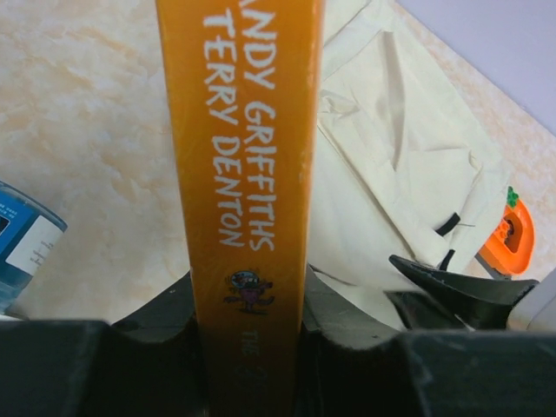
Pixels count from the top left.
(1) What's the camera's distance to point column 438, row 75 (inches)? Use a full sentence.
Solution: The camera sees point column 438, row 75 at a depth of 19 in.
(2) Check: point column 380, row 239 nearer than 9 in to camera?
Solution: No.
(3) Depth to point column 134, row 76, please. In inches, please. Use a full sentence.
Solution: In this image, the depth of point column 134, row 76 is roughly 14 in.
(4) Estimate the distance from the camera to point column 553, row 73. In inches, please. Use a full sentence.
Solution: From the lens, point column 553, row 73 is about 26 in away.
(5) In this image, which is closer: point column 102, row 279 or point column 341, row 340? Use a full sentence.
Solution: Comparing point column 102, row 279 and point column 341, row 340, the smaller distance from the camera belongs to point column 341, row 340.
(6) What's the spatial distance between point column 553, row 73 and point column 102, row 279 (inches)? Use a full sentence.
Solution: Measured in 3D, the distance from point column 553, row 73 to point column 102, row 279 is 30 in.
